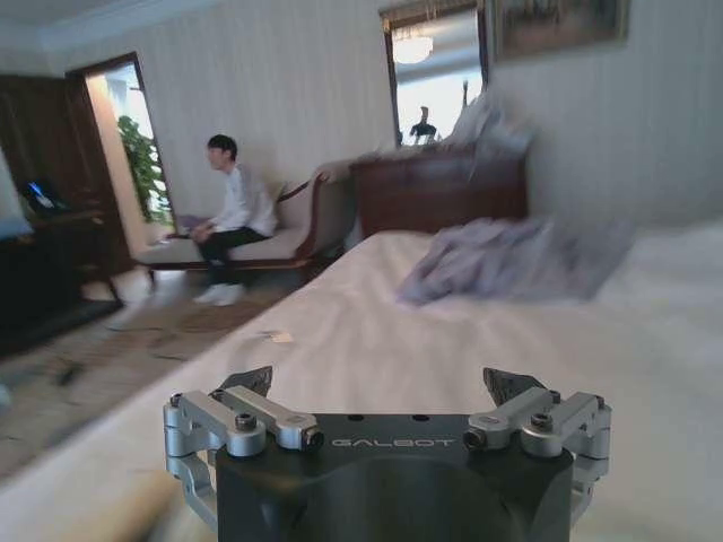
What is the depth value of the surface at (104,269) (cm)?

About 341cm.

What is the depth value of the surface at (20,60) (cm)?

About 392cm.

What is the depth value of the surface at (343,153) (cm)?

About 356cm.

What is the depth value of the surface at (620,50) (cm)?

About 272cm.

